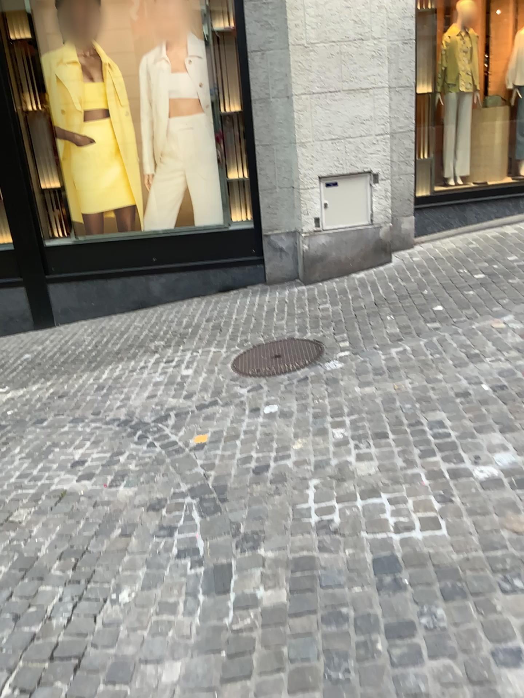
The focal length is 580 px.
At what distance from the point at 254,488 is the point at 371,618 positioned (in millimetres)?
1042

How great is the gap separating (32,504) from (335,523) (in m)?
1.60

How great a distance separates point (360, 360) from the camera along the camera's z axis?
417 centimetres

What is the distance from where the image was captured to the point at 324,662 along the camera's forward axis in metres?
1.77

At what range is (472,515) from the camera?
229 centimetres

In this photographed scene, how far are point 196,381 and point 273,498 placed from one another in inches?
75.0

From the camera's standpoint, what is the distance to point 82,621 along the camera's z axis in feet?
6.88

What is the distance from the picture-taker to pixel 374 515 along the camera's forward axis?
95.3 inches

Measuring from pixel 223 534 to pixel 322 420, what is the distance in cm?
110

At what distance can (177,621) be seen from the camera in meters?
2.05

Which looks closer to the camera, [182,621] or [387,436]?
[182,621]

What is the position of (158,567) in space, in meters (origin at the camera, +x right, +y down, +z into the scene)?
(-0.42, 0.92, 2.36)

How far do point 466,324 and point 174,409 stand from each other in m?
2.27

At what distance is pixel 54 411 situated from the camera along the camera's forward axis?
4387mm

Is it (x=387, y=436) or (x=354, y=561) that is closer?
(x=354, y=561)

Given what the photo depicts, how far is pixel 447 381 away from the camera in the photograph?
3.52m

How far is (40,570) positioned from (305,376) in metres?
2.23

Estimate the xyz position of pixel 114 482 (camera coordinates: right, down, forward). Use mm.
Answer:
(-789, 763, 3123)

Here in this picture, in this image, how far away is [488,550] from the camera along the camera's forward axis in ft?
6.85

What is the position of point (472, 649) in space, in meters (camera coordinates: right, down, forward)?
(0.63, 0.91, 1.72)
